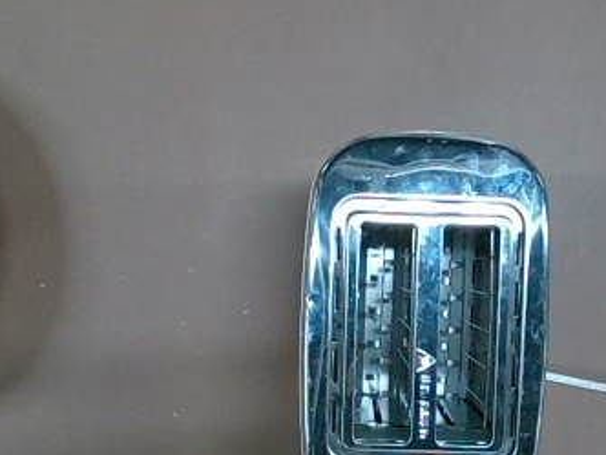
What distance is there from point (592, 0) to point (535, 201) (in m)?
0.28

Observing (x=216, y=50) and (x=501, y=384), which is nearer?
(x=501, y=384)

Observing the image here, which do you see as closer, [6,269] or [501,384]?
[501,384]

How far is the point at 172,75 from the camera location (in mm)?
638

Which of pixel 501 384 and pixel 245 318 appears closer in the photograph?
pixel 501 384

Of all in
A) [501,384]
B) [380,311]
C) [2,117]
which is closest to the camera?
[501,384]

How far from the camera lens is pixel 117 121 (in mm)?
639

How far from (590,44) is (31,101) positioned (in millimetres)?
489

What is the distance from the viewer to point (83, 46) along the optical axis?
64.6cm

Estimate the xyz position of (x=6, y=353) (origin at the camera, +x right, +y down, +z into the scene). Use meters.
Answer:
(-0.258, 0.112, 0.635)

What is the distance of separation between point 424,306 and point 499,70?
0.903 ft

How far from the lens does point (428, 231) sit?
17.36 inches

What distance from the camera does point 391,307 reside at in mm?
538

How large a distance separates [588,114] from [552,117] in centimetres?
3.2

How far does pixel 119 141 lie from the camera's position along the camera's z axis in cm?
63.8

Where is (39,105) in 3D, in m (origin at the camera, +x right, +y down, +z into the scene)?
(-0.227, -0.105, 0.646)

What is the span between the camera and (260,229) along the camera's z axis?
24.57 inches

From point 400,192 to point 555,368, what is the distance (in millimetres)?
267

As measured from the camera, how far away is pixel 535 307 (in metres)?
0.44

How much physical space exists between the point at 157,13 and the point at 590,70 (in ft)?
1.25

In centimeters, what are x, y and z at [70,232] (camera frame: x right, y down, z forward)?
(-20.1, 0.6, 63.7)

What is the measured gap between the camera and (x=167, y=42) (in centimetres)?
64.0

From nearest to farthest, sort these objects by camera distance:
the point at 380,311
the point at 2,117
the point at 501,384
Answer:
the point at 501,384 → the point at 380,311 → the point at 2,117
